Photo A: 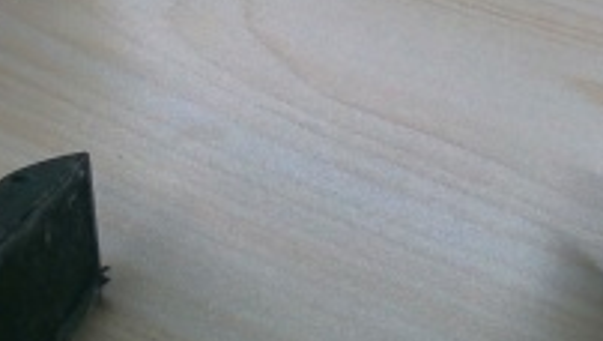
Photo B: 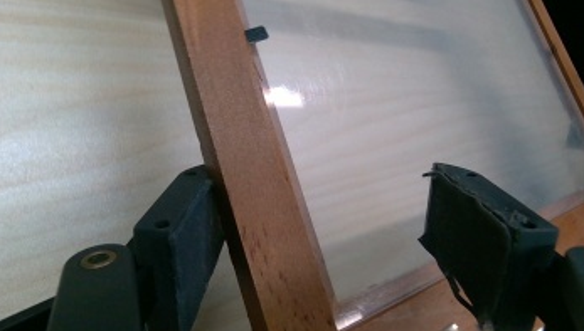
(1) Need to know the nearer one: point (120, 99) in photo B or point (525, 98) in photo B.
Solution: Point (120, 99) in photo B.
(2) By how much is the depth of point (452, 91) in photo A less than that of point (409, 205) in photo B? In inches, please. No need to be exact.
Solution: 3 inches.
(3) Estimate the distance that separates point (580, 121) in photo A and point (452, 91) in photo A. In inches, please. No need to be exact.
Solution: 1 inch.
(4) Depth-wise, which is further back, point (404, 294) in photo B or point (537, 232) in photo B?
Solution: Point (404, 294) in photo B.
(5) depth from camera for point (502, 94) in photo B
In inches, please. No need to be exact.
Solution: 12 inches.
